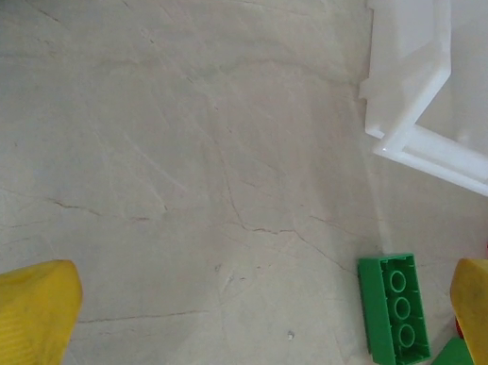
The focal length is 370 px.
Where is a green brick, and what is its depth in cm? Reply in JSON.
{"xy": [394, 317], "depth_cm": 22.8}
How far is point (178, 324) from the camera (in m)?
0.19
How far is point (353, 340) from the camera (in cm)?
23.4
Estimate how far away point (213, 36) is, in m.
0.25
